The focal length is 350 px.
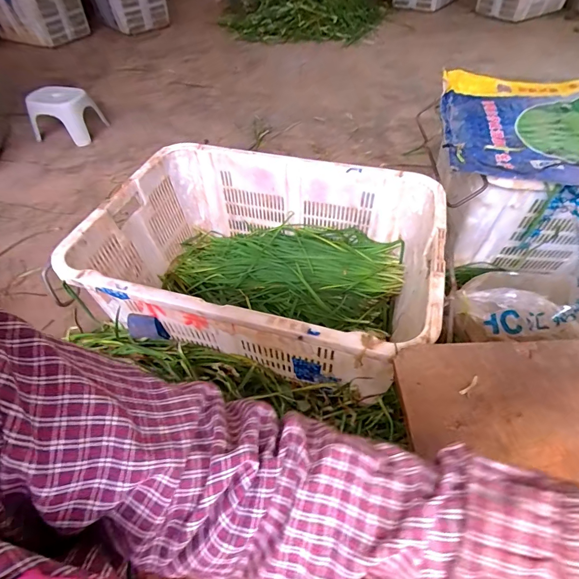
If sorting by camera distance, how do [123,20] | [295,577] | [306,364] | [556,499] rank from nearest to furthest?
[556,499] → [295,577] → [306,364] → [123,20]

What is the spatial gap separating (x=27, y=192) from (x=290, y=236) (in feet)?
3.497

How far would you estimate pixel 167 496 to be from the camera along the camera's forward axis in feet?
0.695

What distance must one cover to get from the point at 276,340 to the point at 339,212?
431 mm

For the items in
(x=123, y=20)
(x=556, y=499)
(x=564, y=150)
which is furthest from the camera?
(x=123, y=20)

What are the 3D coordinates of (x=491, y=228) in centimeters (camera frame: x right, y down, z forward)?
(50.7, -15.3, 87.4)

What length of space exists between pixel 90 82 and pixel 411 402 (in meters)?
2.126

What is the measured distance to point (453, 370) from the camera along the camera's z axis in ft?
1.464

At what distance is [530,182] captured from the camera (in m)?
0.737

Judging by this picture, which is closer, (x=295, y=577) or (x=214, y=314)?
(x=295, y=577)

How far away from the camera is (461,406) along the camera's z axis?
419mm

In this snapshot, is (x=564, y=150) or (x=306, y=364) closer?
(x=306, y=364)

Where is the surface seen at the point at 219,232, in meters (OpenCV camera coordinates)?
(-0.206, -0.167, 1.020)

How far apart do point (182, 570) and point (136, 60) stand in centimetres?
270.5

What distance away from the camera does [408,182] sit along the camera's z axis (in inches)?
30.18

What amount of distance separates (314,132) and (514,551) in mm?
1740

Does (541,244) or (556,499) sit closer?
(556,499)

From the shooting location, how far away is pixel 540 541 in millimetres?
180

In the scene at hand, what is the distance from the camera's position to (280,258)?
873 mm

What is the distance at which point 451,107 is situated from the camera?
37.45 inches

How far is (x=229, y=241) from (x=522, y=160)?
738 millimetres

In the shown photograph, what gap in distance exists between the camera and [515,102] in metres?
0.952

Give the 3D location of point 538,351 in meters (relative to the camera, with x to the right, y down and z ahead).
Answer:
(0.328, 0.081, 0.460)
